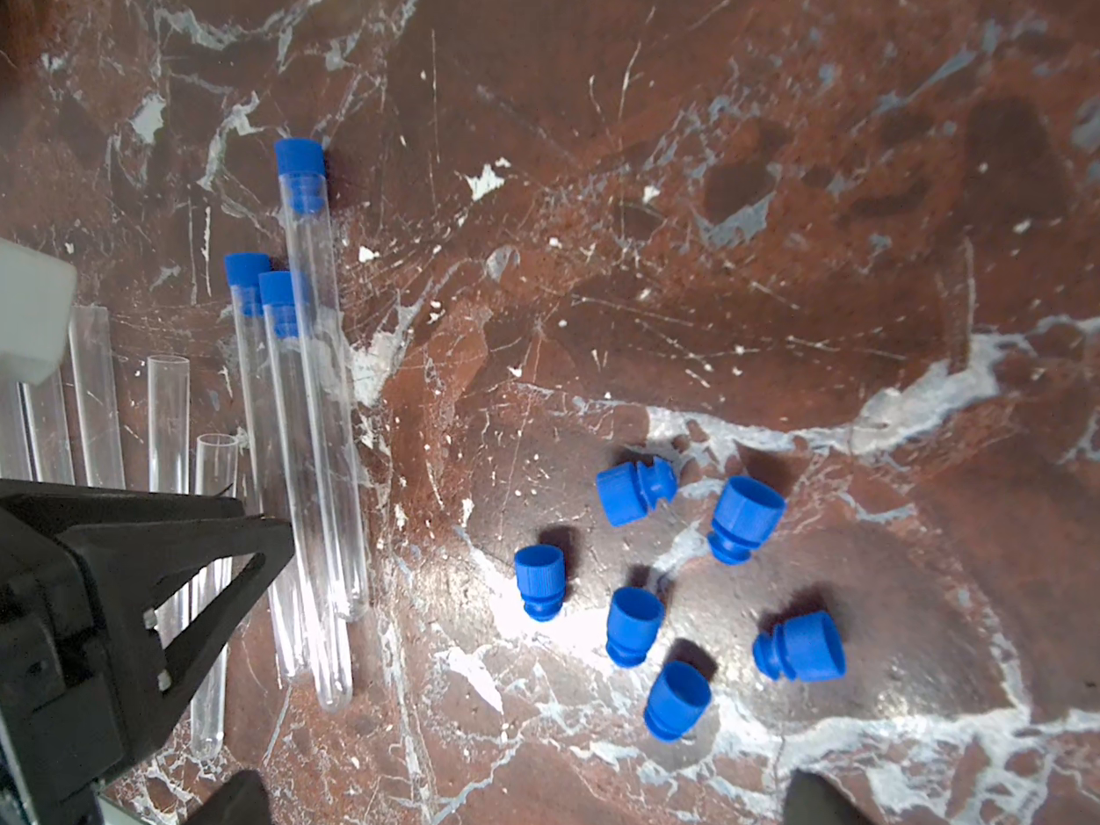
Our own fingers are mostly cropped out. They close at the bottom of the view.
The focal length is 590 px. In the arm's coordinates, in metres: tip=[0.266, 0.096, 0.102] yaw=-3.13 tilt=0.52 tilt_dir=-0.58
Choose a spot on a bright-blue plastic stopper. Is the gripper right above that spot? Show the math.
Bright-blue plastic stopper: pixel (638, 611)
Going straight down, the gripper lands at: (660, 580)
Gap right in the image ≈ -0.004 m
Gap up in the image ≈ -0.005 m
Image right, in the arm's axes = (cos(yaw), sin(yaw)) = (cos(-3.13), sin(-3.13)) = (-1.000, -0.012)
Image up, in the arm's axes = (-sin(yaw), cos(yaw)) = (0.012, -1.000)
Move = gap right × image right + gap up × image up = -0.004 × (-1.000, -0.012) + (-0.005) × (0.012, -1.000) = (0.004, 0.005) m
Target = tip + move = (0.266, 0.096) + (0.004, 0.005) = (0.270, 0.101) m
Distance to move = √(0.004² + 0.005²) = 0.006 m
Lined up (within 0.02 m)? 0.006 < 0.02, so yes
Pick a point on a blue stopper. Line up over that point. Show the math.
Blue stopper: pixel (749, 504)
Going straight down, the gripper lands at: (660, 580)
Gap right in the image ≈ 0.024 m
Gap up in the image ≈ 0.029 m
Image right, in the arm's axes = (cos(yaw), sin(yaw)) = (cos(-3.13), sin(-3.13)) = (-1.000, -0.012)
Image up, in the arm's axes = (-sin(yaw), cos(yaw)) = (0.012, -1.000)
Move = gap right × image right + gap up × image up = 0.024 × (-1.000, -0.012) + 0.029 × (0.012, -1.000) = (-0.024, -0.029) m
Target = tip + move = (0.266, 0.096) + (-0.024, -0.029) = (0.242, 0.067) m
Distance to move = √((-0.024)² + (-0.029)²) = 0.038 m
Lined up before moving (within 0.02 m)? 0.038 ≥ 0.02, so no
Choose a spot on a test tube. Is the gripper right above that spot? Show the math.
Test tube: pixel (298, 153)
Going straight down, the gripper lands at: (660, 580)
Gap right in the image ≈ -0.122 m
Gap up in the image ≈ 0.123 m
Image right, in the arm's axes = (cos(yaw), sin(yaw)) = (cos(-3.13), sin(-3.13)) = (-1.000, -0.012)
Image up, in the arm's axes = (-sin(yaw), cos(yaw)) = (0.012, -1.000)
Move = gap right × image right + gap up × image up = -0.122 × (-1.000, -0.012) + 0.123 × (0.012, -1.000) = (0.123, -0.122) m
Target = tip + move = (0.266, 0.096) + (0.123, -0.122) = (0.389, -0.026) m
Distance to move = √(0.123² + (-0.122)²) = 0.173 m
Lined up (within 0.02 m)? 0.173 ≥ 0.02, so no
